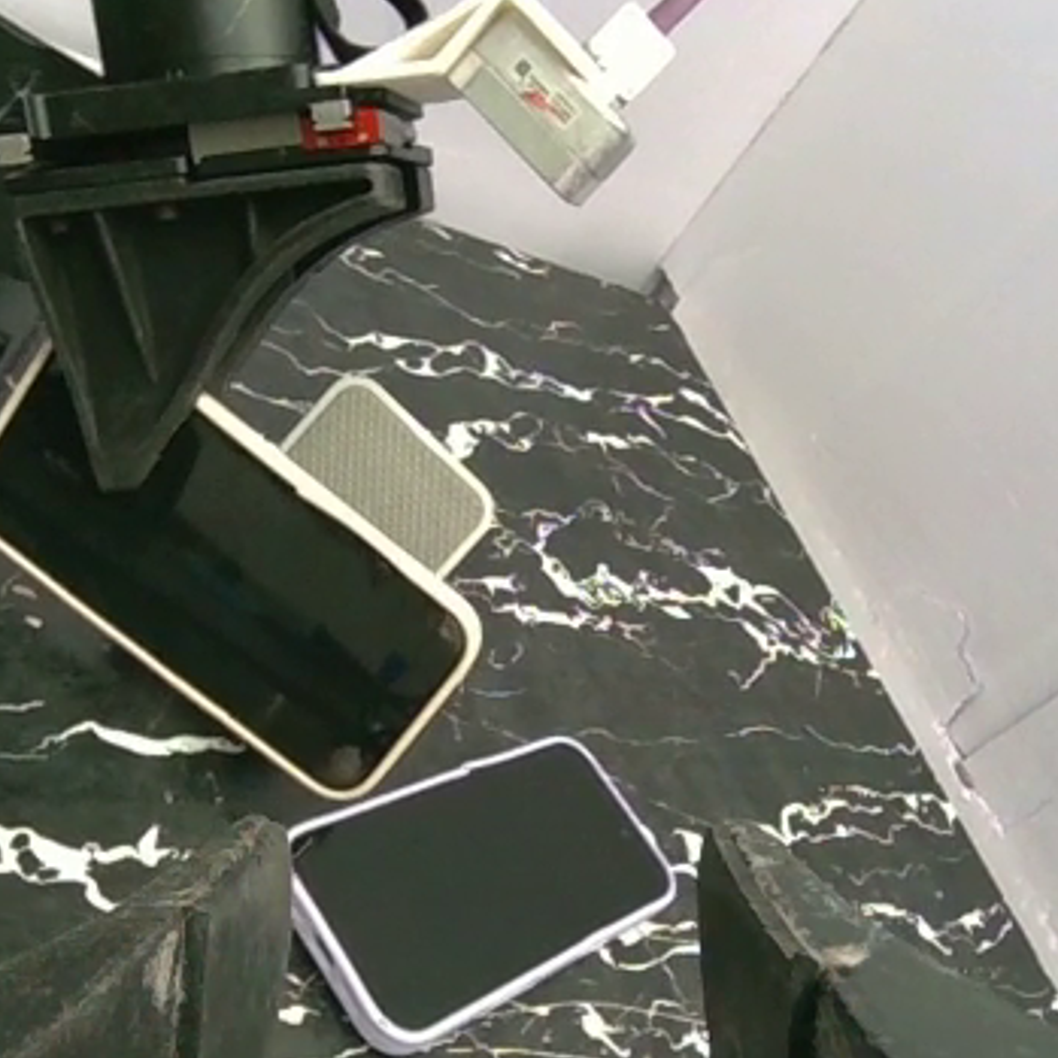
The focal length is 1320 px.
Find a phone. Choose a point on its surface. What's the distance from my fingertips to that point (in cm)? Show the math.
Where the fingertips would meet: at (487, 845), depth: about 14.9 cm
Phone: at (477, 874), depth: about 42.8 cm
Ahead = object depth - fingertip depth = 42.8 - 14.9 = 27.9 cm
Right of the fingertips: about -1.8 cm
Down from the fingertips: about 4.2 cm
Distance = sqrt(ahead^2 + right^2 + down^2) = sqrt(27.9^2 + (-1.8)^2 + 4.2^2) = 28.3 cm
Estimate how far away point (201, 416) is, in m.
0.373
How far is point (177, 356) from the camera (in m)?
0.358
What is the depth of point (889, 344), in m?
0.739
